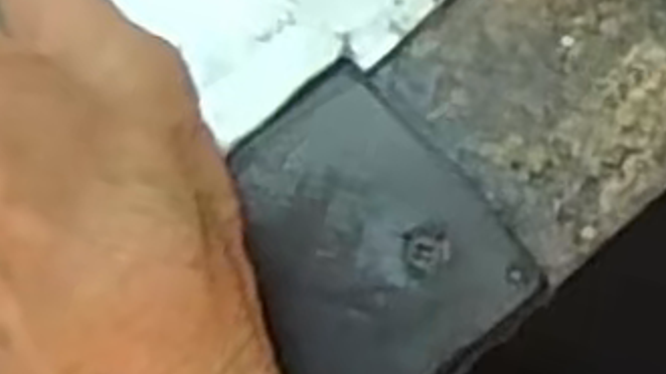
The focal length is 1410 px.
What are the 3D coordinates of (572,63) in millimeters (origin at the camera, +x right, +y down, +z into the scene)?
(49, -25, 288)

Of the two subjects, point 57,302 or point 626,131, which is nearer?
point 57,302

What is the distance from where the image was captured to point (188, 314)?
216mm

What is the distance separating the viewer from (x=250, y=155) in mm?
269

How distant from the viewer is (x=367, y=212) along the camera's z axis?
26.7 centimetres

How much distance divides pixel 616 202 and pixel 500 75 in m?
0.034

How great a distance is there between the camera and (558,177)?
0.281 meters

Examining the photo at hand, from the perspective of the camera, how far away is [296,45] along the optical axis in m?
0.284

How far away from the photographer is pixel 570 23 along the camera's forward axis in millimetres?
289

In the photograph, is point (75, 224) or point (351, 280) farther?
point (351, 280)

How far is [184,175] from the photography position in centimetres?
22.6

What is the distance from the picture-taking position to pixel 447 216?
267mm

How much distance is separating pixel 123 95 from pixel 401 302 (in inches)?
2.67

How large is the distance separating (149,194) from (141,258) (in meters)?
0.011

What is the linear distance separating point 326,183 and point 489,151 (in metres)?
0.036

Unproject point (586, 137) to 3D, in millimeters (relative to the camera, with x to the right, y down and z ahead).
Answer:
(50, -10, 283)

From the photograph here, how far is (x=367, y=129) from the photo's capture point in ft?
0.887

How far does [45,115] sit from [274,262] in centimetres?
6.1

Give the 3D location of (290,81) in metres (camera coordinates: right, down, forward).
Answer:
(-0.008, -0.021, 0.281)

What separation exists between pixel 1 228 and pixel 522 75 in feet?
0.387

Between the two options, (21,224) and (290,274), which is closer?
(21,224)
